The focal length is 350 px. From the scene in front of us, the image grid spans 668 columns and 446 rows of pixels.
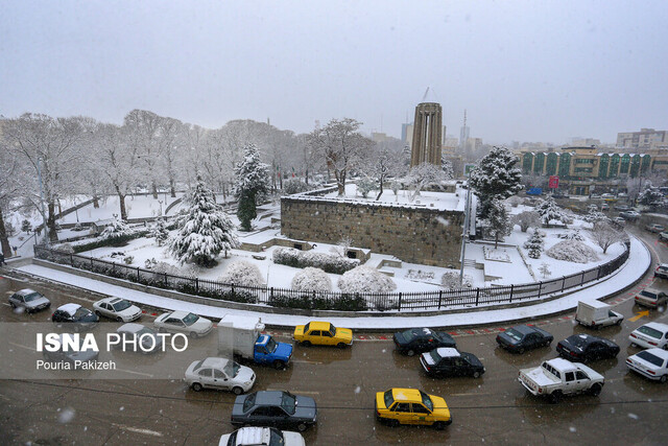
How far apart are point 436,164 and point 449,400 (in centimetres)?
4661

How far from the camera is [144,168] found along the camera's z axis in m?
43.4

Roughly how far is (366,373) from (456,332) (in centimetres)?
534

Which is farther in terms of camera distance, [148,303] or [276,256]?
[276,256]

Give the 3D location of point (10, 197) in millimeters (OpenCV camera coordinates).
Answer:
(-25030, -1941, 27359)

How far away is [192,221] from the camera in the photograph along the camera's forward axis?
23719 mm

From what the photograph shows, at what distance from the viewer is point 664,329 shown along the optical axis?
1434 cm

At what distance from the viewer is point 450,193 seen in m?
47.7

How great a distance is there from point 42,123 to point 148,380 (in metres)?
32.9

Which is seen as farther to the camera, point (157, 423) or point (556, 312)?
point (556, 312)

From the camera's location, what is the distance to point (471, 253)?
102ft

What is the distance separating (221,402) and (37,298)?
12566 mm

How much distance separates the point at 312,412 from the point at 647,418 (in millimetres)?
10018

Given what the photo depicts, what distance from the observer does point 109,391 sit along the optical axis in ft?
36.9

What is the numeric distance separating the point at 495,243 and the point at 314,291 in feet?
76.7

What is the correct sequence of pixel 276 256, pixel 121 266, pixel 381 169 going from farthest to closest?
1. pixel 381 169
2. pixel 276 256
3. pixel 121 266

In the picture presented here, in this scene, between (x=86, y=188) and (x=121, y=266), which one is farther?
(x=86, y=188)

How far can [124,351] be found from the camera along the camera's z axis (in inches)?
529

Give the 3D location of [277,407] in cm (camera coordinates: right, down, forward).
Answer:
(-156, 506, 966)

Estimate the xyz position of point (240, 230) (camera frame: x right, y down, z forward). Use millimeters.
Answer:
(-9160, 716, 34625)

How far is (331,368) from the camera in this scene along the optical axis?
42.5ft

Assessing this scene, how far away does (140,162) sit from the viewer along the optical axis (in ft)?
141

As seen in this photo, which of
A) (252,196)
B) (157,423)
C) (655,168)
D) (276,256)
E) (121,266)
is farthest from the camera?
(655,168)
